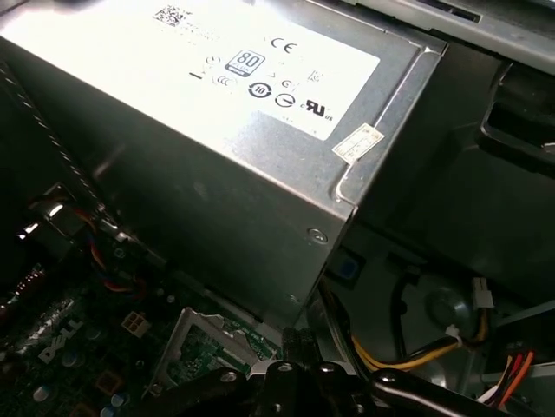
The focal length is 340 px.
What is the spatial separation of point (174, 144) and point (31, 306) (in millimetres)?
171

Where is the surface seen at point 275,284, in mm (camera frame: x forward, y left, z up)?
(146, 1, -30)

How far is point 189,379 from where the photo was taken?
0.188 meters

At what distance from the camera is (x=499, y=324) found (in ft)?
0.701

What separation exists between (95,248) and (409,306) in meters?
0.191

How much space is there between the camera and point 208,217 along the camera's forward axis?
0.129 m

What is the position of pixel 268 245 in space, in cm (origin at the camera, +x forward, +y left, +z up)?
(11.8, 0.3, -1.1)

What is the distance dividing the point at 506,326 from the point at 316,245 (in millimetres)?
175

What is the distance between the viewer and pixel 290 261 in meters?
0.118

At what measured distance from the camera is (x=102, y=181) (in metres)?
0.173

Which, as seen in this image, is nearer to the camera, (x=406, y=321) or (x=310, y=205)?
(x=310, y=205)

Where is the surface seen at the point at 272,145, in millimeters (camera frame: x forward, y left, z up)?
(91, 1, 18)

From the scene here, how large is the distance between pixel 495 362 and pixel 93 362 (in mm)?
229

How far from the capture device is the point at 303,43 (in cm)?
11.3

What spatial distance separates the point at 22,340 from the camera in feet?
0.627

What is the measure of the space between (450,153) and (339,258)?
0.338ft

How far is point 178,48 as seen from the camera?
0.108 m

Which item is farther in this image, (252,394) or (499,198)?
(499,198)

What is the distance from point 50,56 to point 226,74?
54 millimetres

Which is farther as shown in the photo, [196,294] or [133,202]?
[196,294]

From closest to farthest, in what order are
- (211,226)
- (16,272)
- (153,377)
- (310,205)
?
(310,205) → (211,226) → (16,272) → (153,377)

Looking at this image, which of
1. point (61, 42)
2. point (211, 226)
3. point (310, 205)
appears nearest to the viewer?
point (310, 205)

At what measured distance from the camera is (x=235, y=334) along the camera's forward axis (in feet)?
0.663
